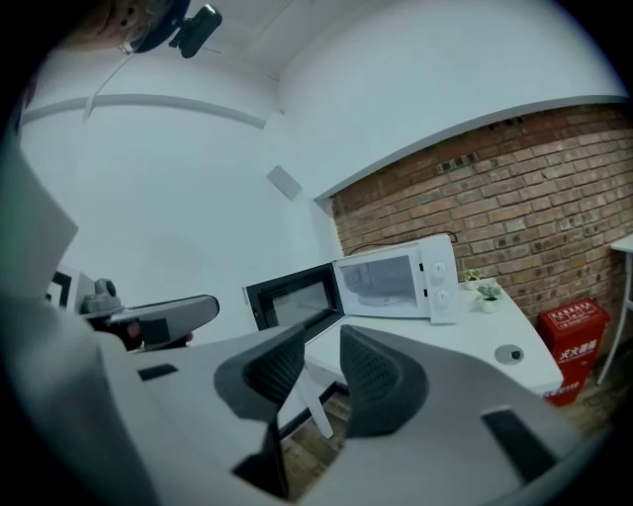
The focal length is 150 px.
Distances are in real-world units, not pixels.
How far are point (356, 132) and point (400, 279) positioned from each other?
796mm

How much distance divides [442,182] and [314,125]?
852 millimetres

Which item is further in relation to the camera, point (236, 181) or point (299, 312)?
point (236, 181)

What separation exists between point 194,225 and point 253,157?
1.982 ft

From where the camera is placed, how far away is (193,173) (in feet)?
1.899

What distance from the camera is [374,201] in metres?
0.820

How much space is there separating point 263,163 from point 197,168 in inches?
16.95

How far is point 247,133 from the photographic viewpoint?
84.9cm

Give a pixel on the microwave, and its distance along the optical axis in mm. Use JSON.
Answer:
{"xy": [397, 279], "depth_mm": 704}

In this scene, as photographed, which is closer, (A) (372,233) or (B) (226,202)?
(B) (226,202)

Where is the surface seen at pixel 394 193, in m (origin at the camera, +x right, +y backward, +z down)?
(0.406, -0.737, -0.319)

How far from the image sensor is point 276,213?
0.897 meters

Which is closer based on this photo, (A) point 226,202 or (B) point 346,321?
(B) point 346,321

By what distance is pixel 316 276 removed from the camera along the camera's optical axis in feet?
1.791

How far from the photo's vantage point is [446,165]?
53.0 centimetres

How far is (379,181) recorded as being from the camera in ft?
2.558

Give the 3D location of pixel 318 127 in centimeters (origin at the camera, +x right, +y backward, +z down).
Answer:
(-0.5, -79.7, -79.5)

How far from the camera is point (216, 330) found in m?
0.532
